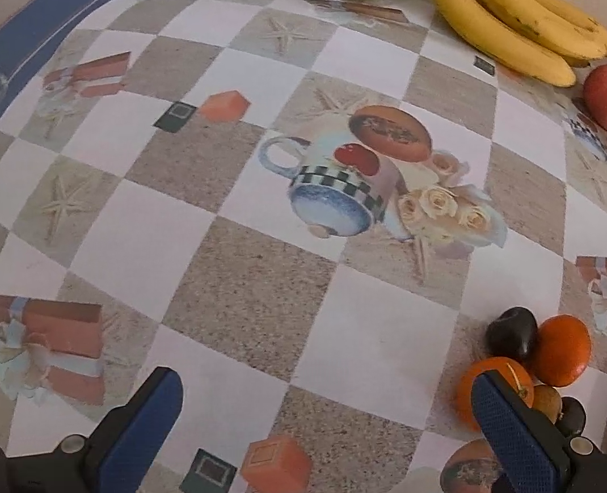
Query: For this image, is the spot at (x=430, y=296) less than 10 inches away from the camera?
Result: yes
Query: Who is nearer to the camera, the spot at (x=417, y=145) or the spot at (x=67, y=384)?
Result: spot at (x=67, y=384)
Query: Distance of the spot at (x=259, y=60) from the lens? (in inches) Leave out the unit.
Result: 8.6
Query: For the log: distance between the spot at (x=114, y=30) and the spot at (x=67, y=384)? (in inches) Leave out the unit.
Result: 11.1
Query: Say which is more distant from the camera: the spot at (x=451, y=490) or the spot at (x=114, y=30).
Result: spot at (x=114, y=30)
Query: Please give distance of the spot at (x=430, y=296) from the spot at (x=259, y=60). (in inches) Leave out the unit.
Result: 7.5
